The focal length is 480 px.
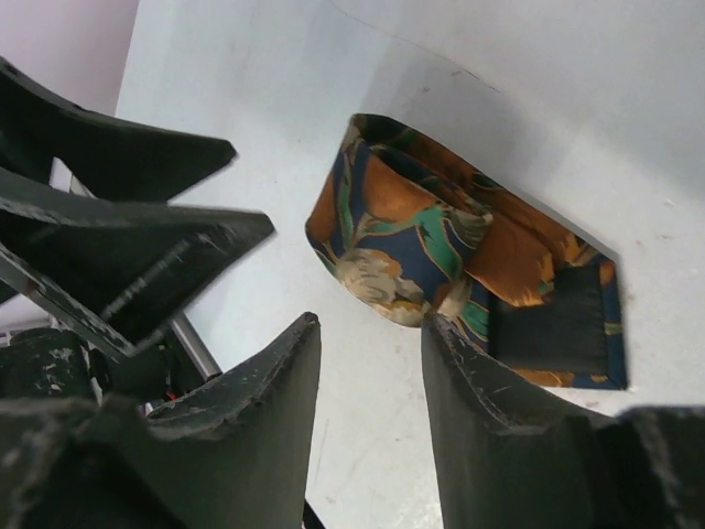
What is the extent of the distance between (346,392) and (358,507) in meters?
0.080

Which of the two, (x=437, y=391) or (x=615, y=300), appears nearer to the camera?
(x=437, y=391)

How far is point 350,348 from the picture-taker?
31.3cm

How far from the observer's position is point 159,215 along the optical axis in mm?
190

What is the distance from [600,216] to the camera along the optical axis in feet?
0.667

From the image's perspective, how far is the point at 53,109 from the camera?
0.237 metres

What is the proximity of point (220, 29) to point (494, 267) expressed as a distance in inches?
11.91

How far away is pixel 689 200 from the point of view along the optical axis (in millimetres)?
180

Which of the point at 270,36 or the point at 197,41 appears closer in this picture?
the point at 270,36

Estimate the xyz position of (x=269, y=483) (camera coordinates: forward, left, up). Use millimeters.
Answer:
(77, 13, -35)

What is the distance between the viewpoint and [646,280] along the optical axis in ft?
0.633

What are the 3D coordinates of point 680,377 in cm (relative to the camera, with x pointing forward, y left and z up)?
(18.7, -13.4, -4.6)

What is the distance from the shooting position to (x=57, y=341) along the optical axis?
389 mm

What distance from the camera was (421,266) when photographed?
0.208m

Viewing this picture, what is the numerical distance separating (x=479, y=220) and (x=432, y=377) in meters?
0.102

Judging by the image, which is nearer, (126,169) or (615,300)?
(615,300)

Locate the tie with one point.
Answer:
[418, 237]

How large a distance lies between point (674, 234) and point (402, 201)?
111 mm
